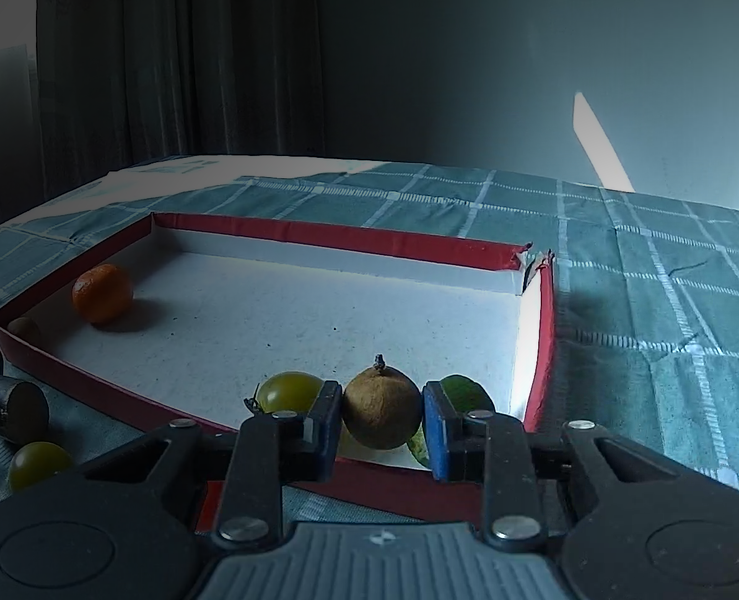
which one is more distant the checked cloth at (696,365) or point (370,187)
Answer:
Point (370,187), by depth.
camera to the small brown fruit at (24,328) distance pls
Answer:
It's about 0.233 m away.
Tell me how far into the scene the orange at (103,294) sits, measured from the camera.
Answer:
I'd estimate 0.266 m.
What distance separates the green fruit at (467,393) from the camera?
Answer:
Depth: 0.171 m.
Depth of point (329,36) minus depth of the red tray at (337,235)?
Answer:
About 0.881 m.
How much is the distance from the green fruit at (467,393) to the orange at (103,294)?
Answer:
Looks like 0.234 m.
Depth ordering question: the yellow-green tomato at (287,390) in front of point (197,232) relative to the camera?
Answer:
yes
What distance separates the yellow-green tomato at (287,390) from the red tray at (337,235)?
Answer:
Best guess: 0.166 m.
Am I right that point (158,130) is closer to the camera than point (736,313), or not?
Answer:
no
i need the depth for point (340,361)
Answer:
0.249 m.
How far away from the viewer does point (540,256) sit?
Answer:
0.285 m or so.
